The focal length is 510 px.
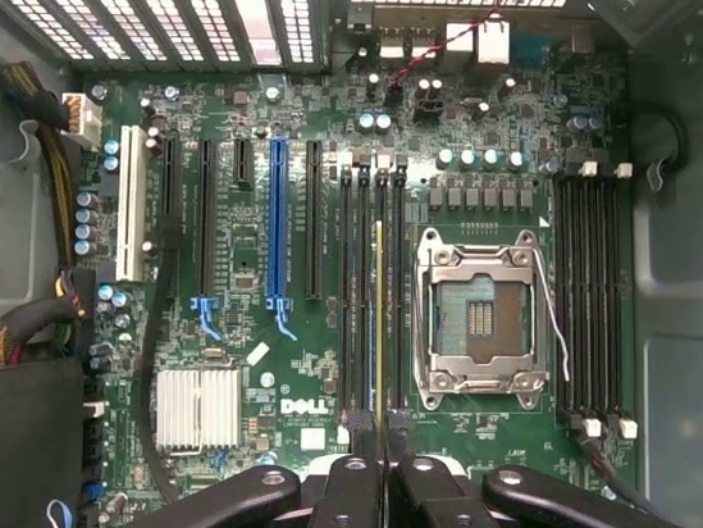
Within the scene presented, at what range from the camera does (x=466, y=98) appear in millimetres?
296

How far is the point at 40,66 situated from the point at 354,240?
0.188m

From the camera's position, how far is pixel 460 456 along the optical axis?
0.283 m

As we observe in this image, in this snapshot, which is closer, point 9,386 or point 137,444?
point 9,386

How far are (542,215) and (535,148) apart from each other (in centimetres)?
4.1

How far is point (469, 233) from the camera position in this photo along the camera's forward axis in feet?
0.956

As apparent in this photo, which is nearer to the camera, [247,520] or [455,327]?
[247,520]

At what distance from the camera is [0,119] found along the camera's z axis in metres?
0.234

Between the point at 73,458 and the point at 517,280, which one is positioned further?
the point at 517,280

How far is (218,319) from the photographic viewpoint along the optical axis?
28.6 cm

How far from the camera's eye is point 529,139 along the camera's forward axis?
0.298 m

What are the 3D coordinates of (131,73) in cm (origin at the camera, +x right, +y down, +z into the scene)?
(-12.9, -11.1, 29.5)

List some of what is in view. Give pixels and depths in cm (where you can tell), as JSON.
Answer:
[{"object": "empty processor socket", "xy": [476, 322], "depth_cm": 28.5}, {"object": "ram", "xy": [379, 327]}]

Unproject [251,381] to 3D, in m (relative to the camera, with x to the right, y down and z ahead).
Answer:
(-0.056, 0.066, 0.283)

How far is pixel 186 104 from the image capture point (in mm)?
295

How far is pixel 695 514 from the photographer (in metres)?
0.243

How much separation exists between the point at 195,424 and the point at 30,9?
0.719 feet

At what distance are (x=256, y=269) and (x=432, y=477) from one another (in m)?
0.200
